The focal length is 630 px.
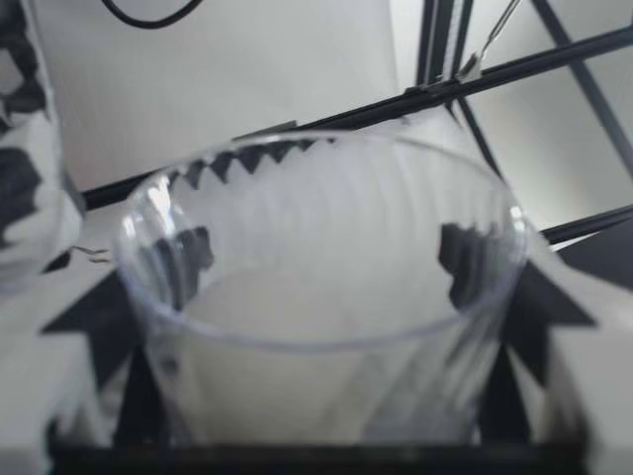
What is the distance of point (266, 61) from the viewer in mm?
838

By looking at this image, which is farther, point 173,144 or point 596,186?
point 596,186

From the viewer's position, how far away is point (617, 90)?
3454 mm

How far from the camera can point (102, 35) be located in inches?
31.29

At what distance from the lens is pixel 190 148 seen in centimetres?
87.7

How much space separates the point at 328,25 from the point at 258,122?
0.160 m

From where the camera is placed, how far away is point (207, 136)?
2.865 feet

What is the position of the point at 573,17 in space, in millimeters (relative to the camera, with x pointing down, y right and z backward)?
(-1197, 1352, -3278)

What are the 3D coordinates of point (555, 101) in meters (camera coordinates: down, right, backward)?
(-0.855, 1.420, -3.699)

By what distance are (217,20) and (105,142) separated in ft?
0.734

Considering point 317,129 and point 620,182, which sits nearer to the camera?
point 317,129

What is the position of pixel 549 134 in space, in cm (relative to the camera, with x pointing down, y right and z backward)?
(-66.4, 138.7, -370.7)

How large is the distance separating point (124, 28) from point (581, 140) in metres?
3.378

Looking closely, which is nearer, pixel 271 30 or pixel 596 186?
pixel 271 30

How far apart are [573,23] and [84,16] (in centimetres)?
314.4

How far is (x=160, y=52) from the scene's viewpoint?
81.2 centimetres

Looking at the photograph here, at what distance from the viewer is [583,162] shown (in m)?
3.610

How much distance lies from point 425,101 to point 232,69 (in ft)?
0.867

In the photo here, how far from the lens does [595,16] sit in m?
3.133

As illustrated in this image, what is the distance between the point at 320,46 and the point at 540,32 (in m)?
3.029

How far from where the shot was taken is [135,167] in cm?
87.9
